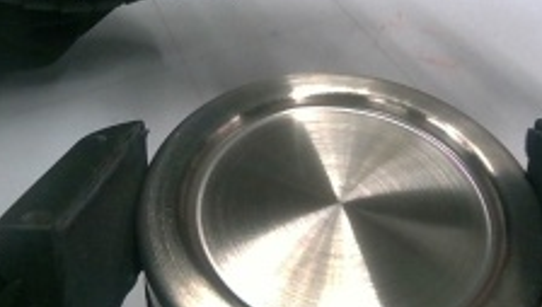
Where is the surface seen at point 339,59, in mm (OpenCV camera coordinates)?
(34, -47, 257)

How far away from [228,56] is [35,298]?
0.684ft

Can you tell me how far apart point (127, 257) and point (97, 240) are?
1.2cm

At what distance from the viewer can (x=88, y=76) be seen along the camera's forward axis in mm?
262

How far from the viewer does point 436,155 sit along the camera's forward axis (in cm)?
9.4

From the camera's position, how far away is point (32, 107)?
0.250m

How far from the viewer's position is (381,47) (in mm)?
262

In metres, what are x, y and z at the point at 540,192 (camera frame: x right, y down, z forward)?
(0.047, 0.007, 0.090)

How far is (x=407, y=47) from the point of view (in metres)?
0.260

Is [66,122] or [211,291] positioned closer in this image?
[211,291]

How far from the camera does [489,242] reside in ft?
0.275

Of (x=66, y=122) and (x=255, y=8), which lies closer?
(x=66, y=122)

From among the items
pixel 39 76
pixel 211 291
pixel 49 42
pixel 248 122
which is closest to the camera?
pixel 211 291

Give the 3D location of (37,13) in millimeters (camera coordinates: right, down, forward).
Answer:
(-93, -56, 210)

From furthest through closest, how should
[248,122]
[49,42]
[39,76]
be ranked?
[39,76] → [49,42] → [248,122]

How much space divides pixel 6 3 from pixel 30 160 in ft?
0.217

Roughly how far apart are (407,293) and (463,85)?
183mm

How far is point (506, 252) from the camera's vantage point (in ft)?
0.272

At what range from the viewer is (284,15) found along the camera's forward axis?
285 millimetres

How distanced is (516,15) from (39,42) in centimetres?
23.6

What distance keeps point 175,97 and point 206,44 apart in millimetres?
41

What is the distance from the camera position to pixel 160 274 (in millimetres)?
80
